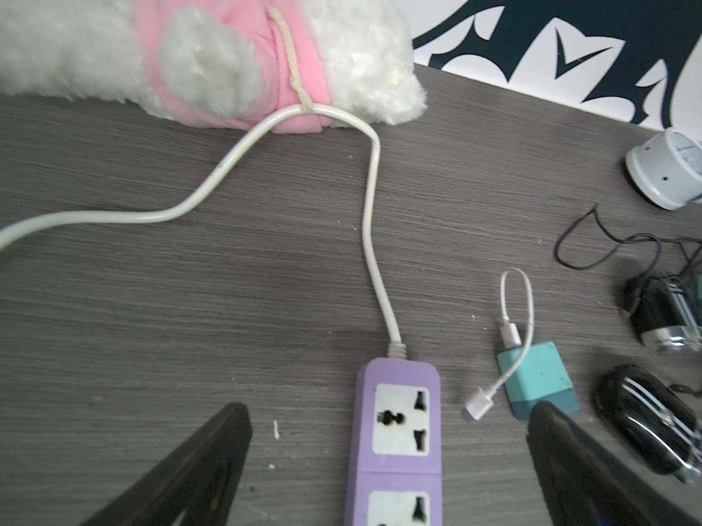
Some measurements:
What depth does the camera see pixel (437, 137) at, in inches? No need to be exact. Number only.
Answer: 12
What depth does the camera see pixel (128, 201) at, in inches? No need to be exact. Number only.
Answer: 9
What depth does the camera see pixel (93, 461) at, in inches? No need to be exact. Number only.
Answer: 7
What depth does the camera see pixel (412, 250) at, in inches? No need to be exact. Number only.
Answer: 10
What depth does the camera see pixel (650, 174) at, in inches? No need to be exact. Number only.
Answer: 12
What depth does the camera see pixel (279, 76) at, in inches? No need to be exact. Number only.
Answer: 8
